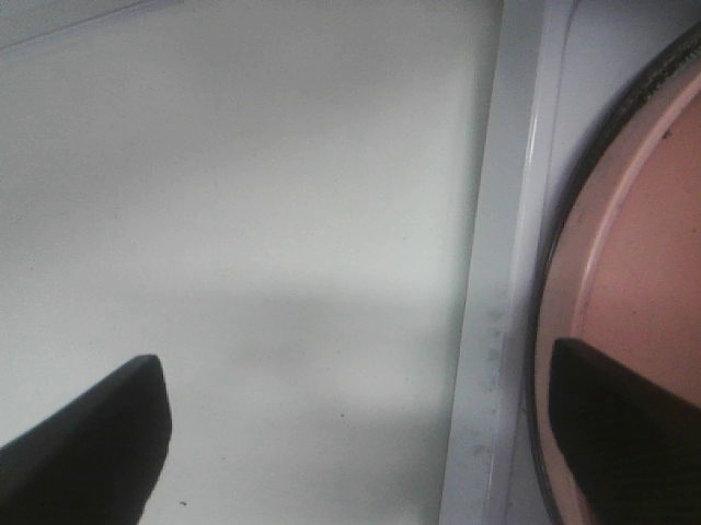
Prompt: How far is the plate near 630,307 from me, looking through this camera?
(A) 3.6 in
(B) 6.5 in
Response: B

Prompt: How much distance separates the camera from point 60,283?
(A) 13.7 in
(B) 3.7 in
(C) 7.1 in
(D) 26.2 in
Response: C

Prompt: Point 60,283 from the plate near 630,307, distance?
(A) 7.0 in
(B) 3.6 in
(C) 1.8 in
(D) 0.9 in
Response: A

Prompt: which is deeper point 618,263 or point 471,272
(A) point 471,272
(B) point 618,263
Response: A

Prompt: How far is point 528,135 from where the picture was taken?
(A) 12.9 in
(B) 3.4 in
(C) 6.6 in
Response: C

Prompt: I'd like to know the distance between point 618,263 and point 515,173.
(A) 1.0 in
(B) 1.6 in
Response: B

